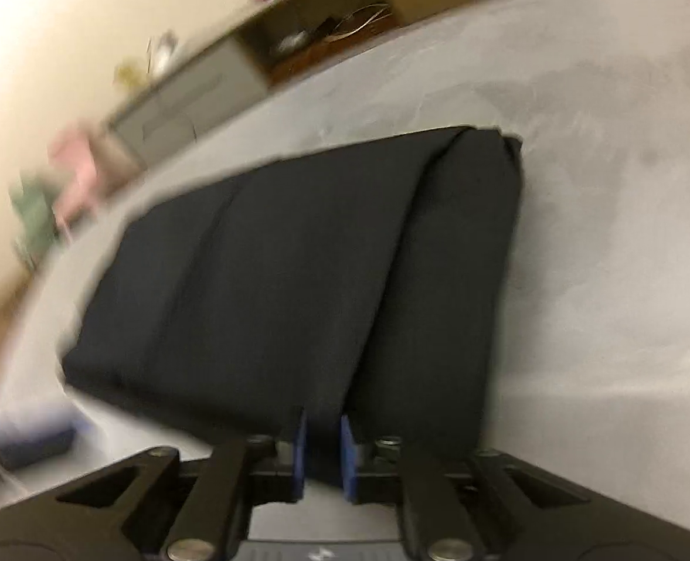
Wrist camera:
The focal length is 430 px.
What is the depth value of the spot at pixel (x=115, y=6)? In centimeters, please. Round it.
137 centimeters
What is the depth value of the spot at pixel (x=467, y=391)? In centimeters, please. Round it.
15 centimeters
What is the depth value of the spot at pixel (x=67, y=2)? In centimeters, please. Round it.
130 centimeters
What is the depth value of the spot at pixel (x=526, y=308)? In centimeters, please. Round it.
19 centimeters
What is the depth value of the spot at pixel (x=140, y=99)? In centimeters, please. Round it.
137 centimeters
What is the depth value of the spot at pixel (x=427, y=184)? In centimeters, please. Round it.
20 centimeters
